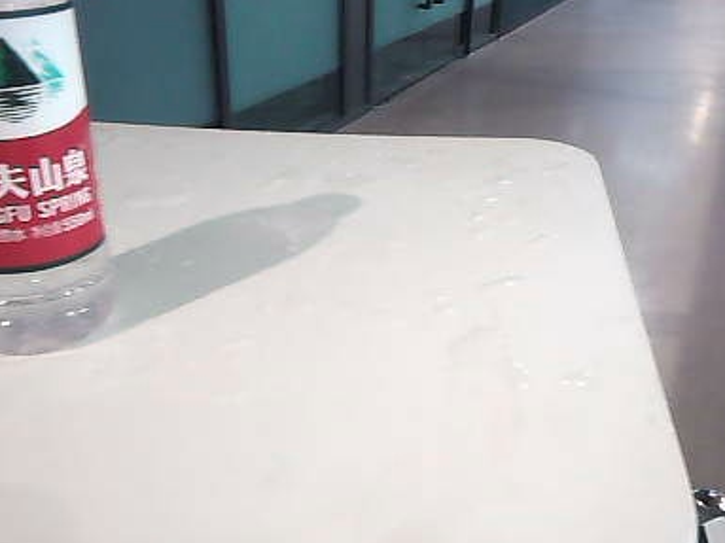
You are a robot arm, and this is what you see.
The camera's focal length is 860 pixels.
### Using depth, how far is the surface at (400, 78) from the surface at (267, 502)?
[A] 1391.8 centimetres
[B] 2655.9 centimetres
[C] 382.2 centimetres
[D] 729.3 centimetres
[C]

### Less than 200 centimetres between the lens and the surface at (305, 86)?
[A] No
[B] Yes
[A]

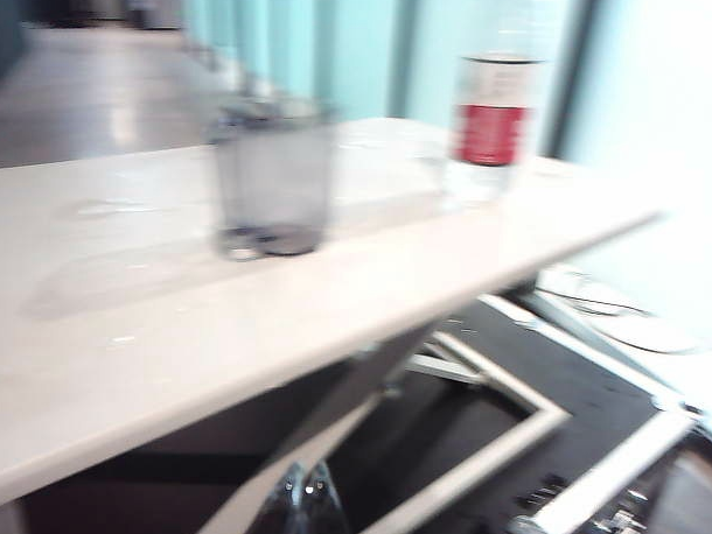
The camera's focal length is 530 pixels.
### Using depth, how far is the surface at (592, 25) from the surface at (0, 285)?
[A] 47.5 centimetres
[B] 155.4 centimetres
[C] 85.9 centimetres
[B]

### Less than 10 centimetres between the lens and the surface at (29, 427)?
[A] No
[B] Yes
[A]

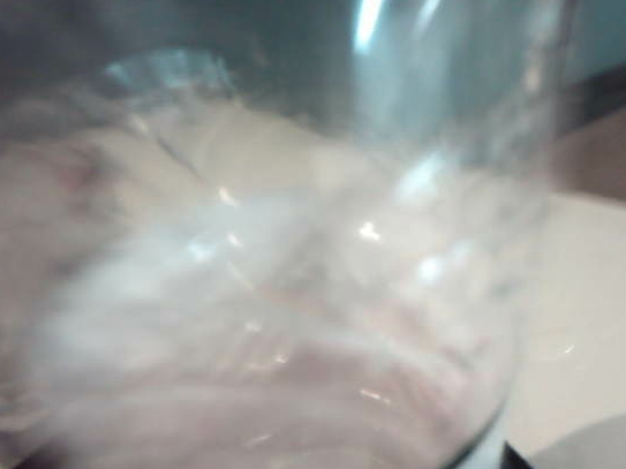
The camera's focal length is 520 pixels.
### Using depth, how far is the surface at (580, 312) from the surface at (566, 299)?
1.2 centimetres

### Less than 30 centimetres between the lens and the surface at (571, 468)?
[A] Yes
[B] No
[A]

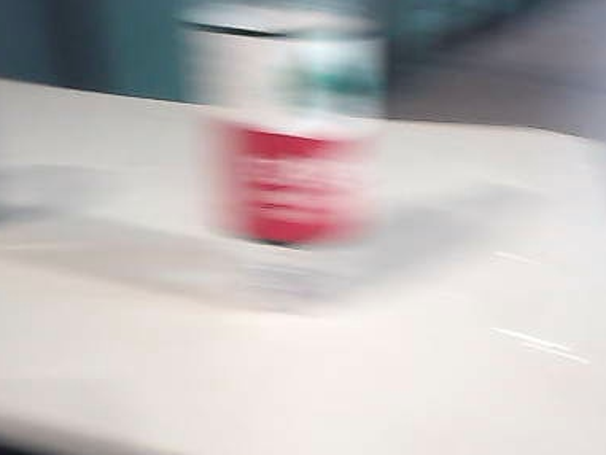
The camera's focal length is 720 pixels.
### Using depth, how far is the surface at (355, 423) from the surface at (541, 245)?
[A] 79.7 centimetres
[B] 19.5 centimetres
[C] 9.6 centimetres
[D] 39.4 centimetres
[B]

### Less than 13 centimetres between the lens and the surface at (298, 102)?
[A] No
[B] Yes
[A]

